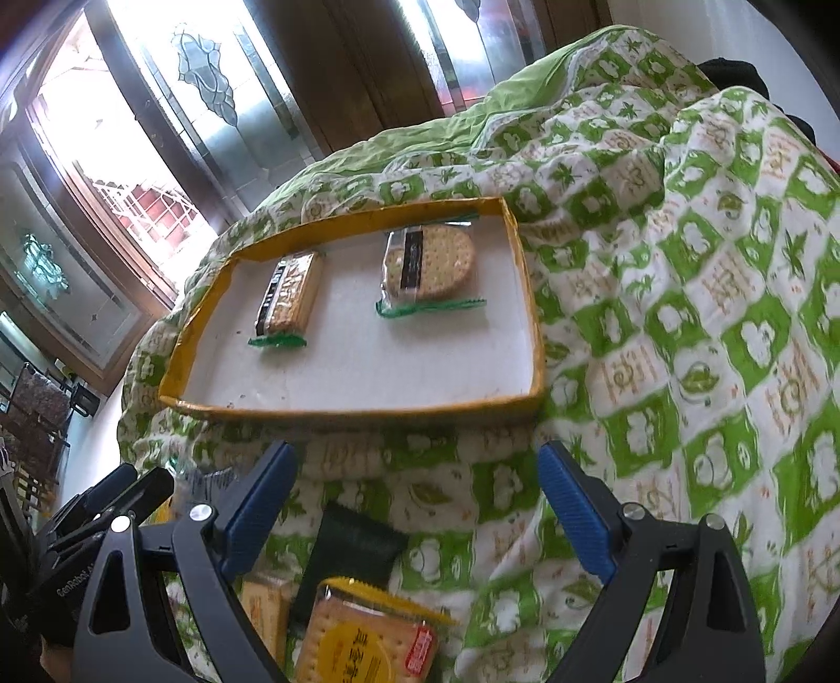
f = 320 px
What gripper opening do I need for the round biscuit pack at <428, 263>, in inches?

2.9 inches

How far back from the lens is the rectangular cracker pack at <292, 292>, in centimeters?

26.4 centimeters

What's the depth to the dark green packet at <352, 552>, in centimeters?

15.6 centimeters

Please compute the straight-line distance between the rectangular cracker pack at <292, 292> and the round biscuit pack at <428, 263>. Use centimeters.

12.2 centimeters

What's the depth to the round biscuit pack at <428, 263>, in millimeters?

239 millimeters

